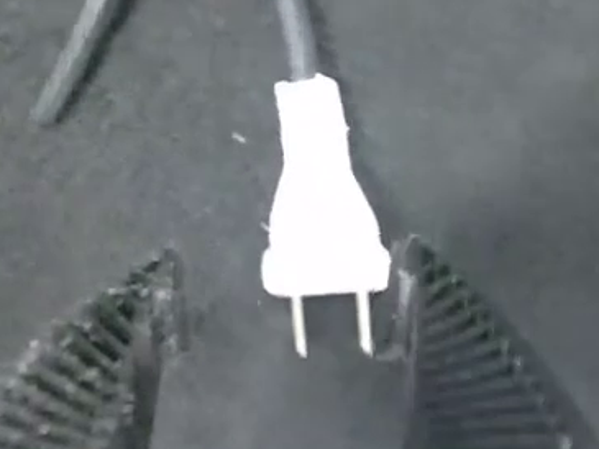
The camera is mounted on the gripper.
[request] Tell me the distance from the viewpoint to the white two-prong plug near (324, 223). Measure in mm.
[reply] approx. 139 mm
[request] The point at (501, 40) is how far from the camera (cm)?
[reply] approx. 13.1 cm
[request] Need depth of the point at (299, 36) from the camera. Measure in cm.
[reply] approx. 12.9 cm
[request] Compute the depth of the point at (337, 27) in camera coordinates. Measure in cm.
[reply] approx. 12.9 cm
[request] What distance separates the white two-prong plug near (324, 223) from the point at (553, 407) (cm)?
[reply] approx. 5.5 cm
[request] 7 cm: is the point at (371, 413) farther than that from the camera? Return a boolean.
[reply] true
